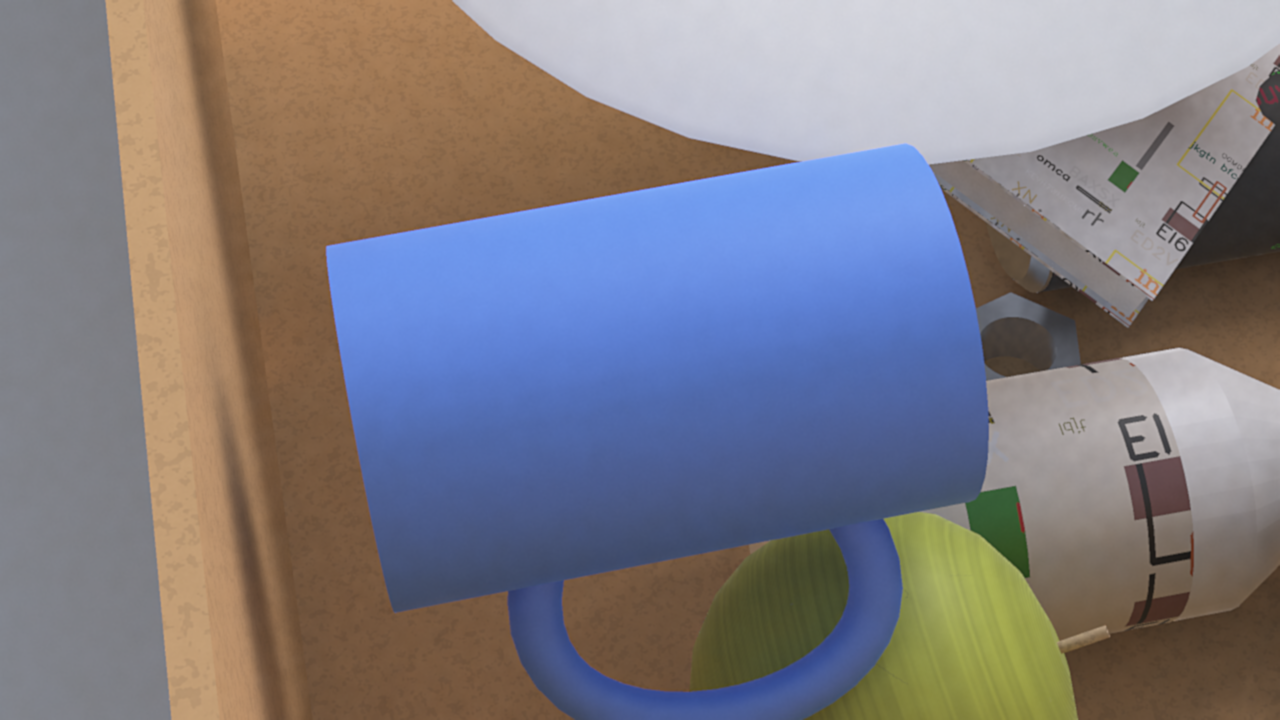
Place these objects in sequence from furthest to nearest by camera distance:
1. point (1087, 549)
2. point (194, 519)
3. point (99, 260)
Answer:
point (99, 260)
point (1087, 549)
point (194, 519)

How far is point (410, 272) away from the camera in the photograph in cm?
38.3

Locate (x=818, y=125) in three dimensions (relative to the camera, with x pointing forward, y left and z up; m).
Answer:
(0.451, -0.036, 0.047)

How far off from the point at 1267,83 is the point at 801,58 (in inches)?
7.33

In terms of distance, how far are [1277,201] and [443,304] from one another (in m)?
0.291

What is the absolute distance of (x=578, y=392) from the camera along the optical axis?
374 mm

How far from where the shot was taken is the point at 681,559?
564 millimetres

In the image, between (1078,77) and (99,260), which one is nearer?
(1078,77)

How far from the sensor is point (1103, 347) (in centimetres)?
60.4

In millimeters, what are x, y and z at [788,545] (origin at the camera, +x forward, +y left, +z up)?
(449, -30, -37)

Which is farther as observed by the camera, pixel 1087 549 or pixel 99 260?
pixel 99 260

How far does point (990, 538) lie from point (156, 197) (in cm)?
22.5

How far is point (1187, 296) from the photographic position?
2.017 feet

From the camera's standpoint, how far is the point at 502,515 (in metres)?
0.378

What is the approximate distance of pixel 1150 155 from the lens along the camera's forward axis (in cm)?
56.7

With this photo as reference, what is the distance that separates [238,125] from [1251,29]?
318 mm

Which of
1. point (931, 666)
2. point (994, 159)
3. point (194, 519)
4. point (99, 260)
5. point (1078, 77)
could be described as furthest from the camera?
point (99, 260)

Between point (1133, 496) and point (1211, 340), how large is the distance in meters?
0.116

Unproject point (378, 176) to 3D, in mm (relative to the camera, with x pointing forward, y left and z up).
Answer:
(643, 75, 53)

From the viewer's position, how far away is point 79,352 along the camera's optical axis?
1.997 feet

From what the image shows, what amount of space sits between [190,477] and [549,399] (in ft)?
0.248

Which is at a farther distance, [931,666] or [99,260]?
[99,260]

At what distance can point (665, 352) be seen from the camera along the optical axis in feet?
1.232
